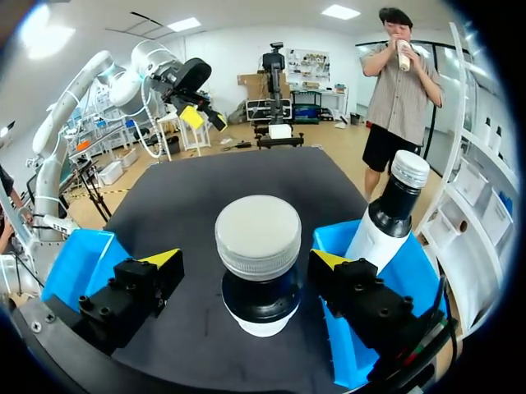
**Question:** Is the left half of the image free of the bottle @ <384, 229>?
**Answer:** Yes

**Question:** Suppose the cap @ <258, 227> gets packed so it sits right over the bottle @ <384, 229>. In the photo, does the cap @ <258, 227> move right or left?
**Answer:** Right

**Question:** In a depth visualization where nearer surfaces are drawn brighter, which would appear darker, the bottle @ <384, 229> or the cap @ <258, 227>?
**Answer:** The bottle

